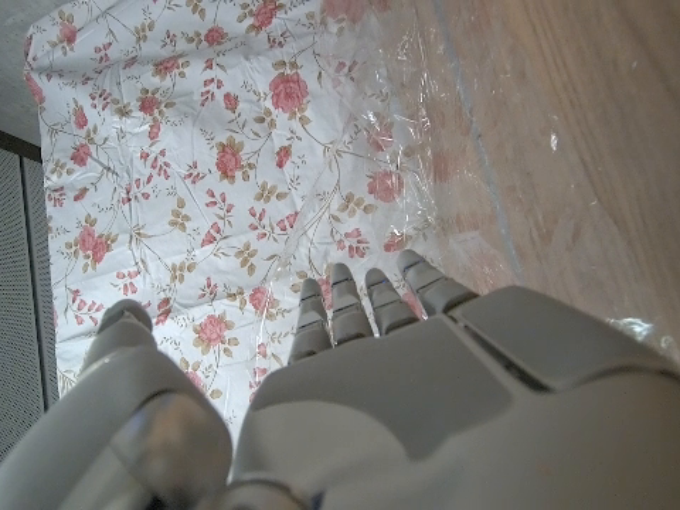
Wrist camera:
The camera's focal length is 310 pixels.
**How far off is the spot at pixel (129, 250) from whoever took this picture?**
Roughly 64.9 centimeters from the viewpoint.

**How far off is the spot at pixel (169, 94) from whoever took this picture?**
Roughly 68.3 centimeters from the viewpoint.

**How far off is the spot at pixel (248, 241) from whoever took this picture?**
Roughly 62.9 centimeters from the viewpoint.

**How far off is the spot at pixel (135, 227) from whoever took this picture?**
Roughly 65.5 centimeters from the viewpoint.

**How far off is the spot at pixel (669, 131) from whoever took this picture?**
Roughly 13.8 centimeters from the viewpoint.

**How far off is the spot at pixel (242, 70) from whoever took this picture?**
Roughly 66.9 centimeters from the viewpoint.

